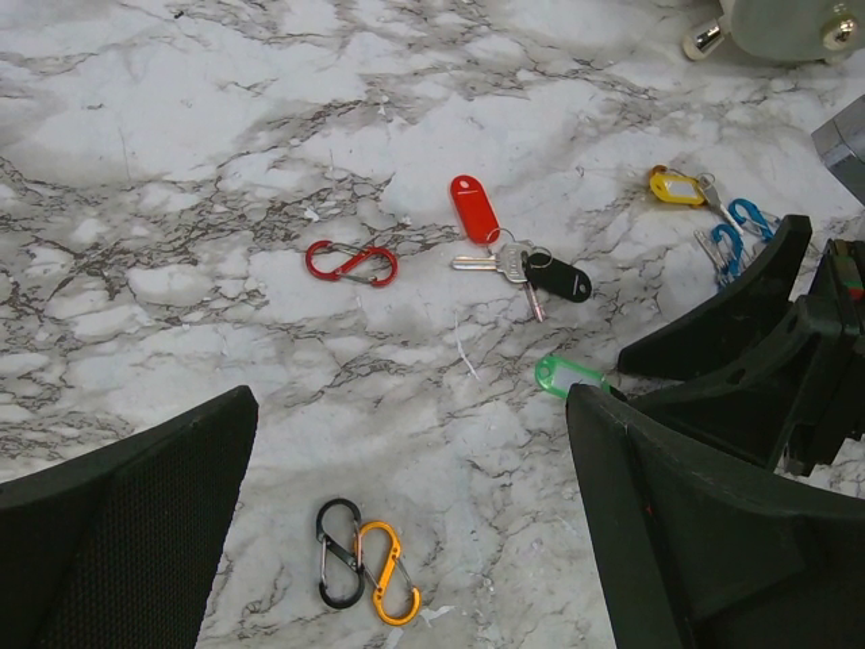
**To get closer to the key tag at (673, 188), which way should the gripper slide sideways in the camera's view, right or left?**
right

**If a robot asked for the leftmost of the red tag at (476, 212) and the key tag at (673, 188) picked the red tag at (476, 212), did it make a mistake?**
no

